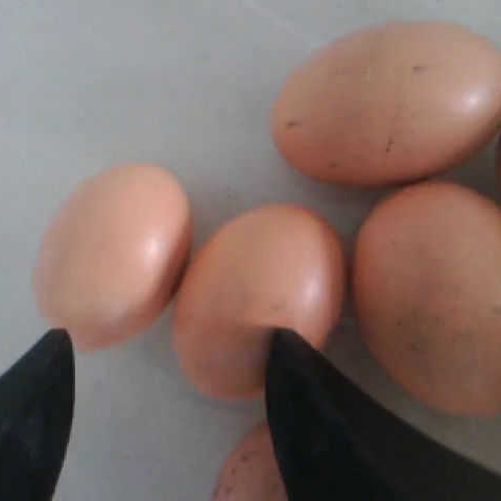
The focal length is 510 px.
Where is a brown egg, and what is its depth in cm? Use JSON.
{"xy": [397, 101], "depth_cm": 11.8}
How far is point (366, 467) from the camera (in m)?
0.07
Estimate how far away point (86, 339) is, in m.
0.14
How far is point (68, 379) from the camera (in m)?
0.11
